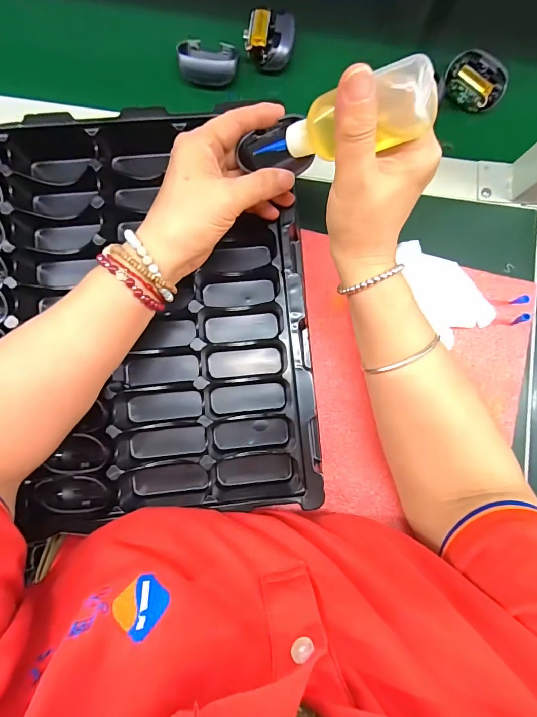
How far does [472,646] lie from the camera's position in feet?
0.583

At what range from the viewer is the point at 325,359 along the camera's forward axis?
13.32 inches

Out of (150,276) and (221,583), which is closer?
(221,583)

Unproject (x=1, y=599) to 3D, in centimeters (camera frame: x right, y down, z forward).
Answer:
(-13.1, 11.8, 18.5)

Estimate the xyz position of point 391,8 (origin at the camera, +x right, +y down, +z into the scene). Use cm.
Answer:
(18.8, -53.1, 57.6)

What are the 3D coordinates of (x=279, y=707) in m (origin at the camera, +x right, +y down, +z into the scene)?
(0.004, 0.128, 0.139)

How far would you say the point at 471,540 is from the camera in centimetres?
23.6

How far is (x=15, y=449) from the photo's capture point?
0.814 ft

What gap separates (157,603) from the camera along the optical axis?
0.183 m

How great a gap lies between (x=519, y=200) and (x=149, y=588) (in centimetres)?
42.8

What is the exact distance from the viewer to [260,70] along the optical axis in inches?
14.25

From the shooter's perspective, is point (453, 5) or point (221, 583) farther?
point (453, 5)

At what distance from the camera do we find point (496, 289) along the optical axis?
1.139ft

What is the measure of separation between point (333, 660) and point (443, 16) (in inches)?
31.43

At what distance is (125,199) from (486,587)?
0.394 metres

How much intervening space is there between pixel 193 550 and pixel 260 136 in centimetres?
28.5

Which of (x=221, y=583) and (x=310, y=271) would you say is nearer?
(x=221, y=583)

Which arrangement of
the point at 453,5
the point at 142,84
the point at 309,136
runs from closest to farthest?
the point at 309,136
the point at 453,5
the point at 142,84

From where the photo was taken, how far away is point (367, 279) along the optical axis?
25.5 centimetres

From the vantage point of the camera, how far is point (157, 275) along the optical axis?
256 mm

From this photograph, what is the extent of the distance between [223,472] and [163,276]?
0.571ft

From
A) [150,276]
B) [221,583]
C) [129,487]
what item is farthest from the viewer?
[129,487]

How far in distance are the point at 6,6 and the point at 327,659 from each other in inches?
38.44
